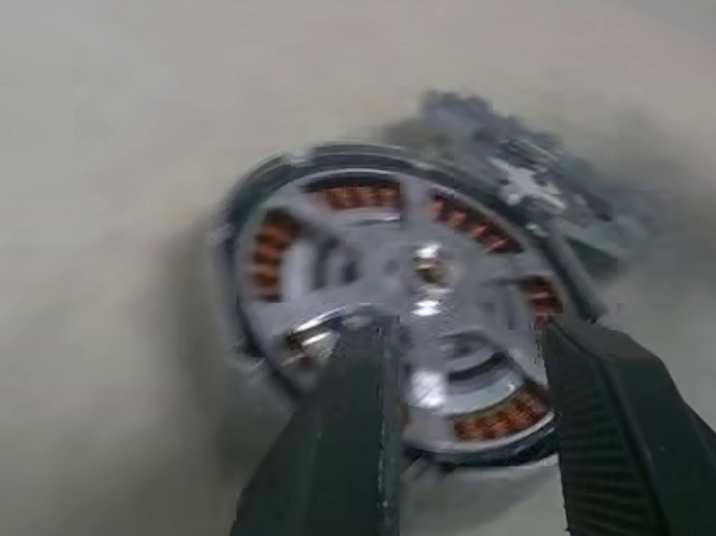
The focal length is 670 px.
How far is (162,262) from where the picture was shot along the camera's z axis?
145 mm

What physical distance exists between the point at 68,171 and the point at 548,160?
12.5 cm

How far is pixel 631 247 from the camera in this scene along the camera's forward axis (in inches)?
7.78

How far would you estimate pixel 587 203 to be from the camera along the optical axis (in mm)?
186

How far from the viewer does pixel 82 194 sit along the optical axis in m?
0.151

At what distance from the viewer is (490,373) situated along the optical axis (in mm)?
119

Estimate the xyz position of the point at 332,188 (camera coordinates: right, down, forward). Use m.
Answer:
(-0.005, -0.018, 0.149)

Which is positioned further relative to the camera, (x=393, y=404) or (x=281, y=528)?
(x=393, y=404)

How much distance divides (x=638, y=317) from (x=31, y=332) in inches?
5.85

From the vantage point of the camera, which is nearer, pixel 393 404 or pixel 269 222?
pixel 393 404

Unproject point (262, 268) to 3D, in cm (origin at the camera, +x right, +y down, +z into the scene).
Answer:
(-1.7, 0.0, 12.4)

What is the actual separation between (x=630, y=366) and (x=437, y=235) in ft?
0.228

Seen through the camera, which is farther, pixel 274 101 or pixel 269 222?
pixel 274 101

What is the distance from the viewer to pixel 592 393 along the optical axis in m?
0.082

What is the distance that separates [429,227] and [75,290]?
0.073m

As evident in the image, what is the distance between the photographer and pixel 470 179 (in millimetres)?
168

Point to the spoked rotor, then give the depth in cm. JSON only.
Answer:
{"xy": [410, 278], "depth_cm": 13.1}

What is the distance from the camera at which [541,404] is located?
116 mm
